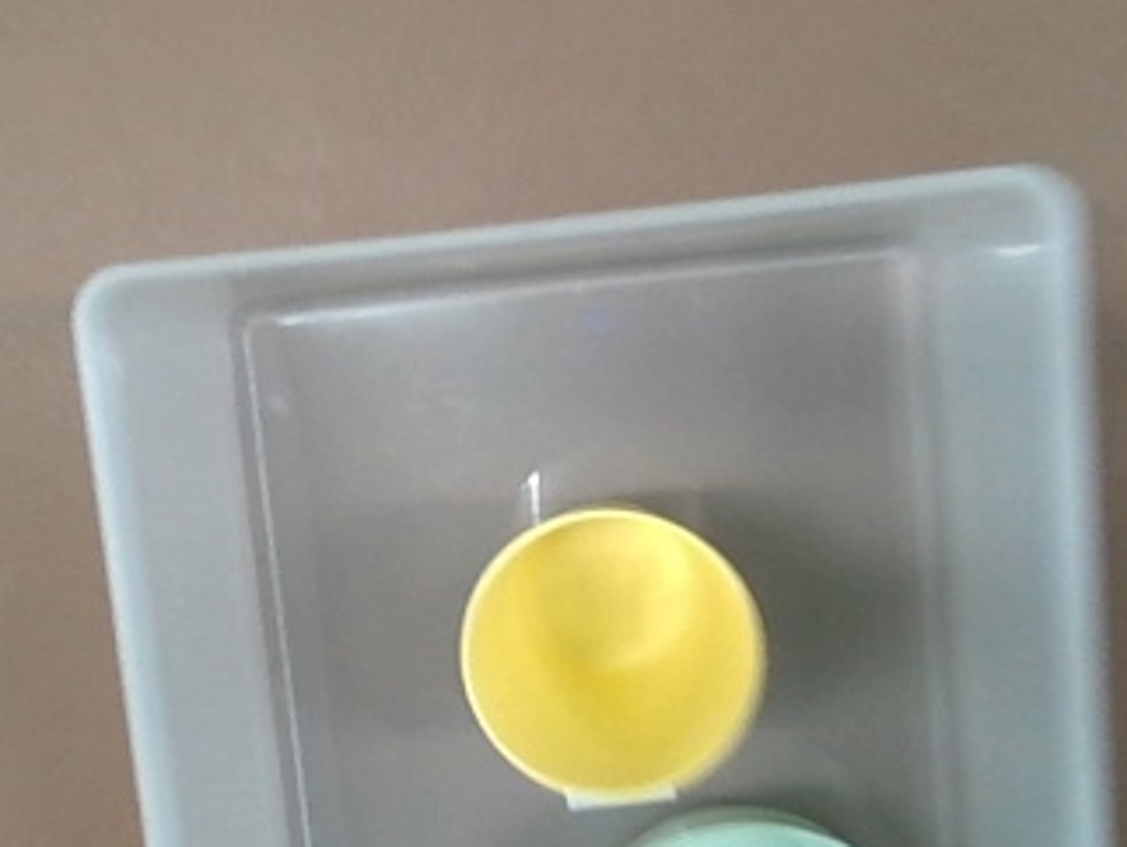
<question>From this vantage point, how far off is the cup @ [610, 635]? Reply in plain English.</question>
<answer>The distance from the camera to the cup @ [610, 635] is 402 mm.</answer>
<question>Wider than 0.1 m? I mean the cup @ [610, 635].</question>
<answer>no</answer>
